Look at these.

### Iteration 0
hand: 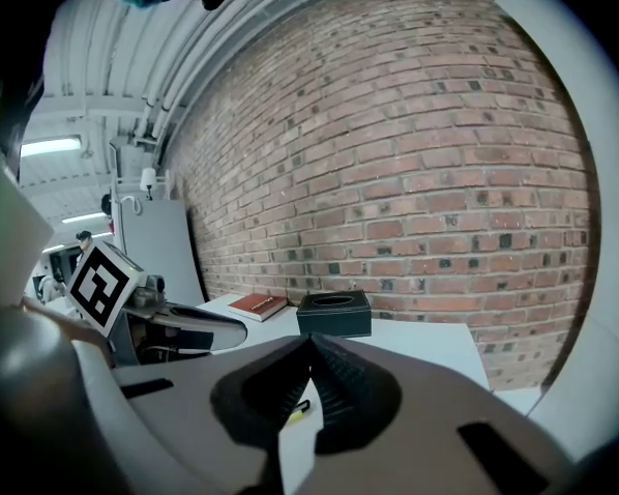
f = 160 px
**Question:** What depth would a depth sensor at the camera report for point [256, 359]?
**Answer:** 66 mm


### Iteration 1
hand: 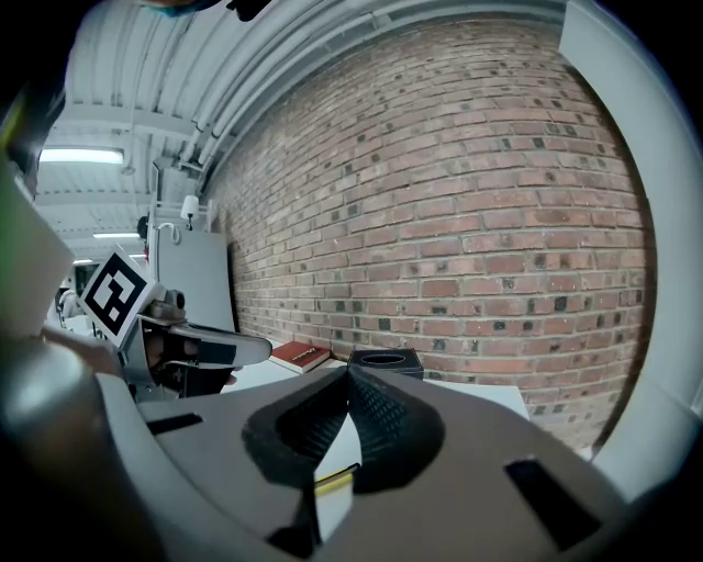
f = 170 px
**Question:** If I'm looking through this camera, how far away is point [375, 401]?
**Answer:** 76 mm

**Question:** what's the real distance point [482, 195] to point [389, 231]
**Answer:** 290 mm

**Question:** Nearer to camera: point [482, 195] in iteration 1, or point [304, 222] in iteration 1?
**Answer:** Point [482, 195] in iteration 1

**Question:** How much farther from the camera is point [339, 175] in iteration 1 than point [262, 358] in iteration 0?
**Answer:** 509 mm

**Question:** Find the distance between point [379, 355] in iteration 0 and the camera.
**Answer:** 71 mm

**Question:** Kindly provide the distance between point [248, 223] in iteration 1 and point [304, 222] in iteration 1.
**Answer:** 558 mm

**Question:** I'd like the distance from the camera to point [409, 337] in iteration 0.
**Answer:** 334 mm

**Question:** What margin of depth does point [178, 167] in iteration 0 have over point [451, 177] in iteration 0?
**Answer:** 920 mm

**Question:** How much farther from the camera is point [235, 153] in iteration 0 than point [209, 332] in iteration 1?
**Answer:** 591 mm

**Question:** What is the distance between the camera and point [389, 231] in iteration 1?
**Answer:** 502 mm

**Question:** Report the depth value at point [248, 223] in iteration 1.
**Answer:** 956 mm

